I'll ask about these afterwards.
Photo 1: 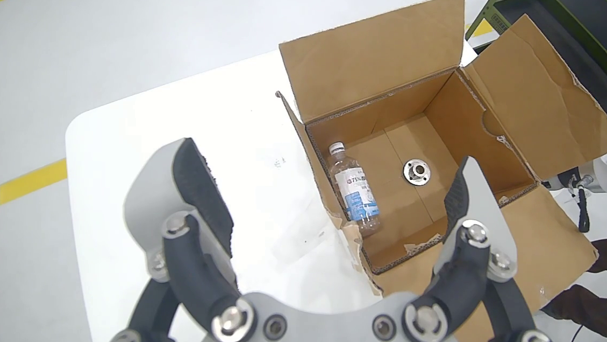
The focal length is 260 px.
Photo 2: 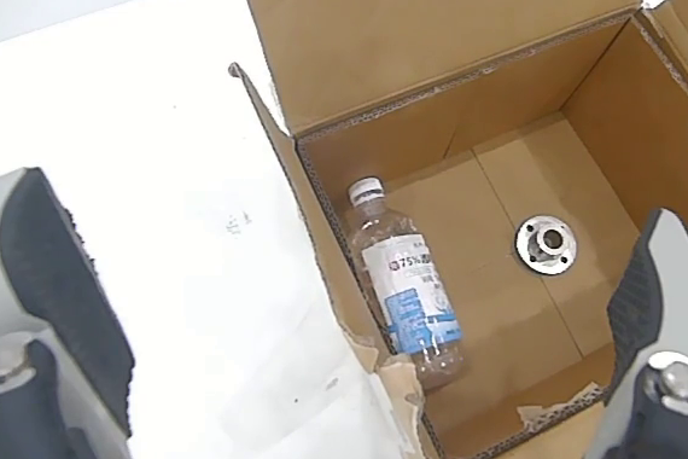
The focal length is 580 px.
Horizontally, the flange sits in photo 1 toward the right.
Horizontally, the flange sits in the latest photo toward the right.
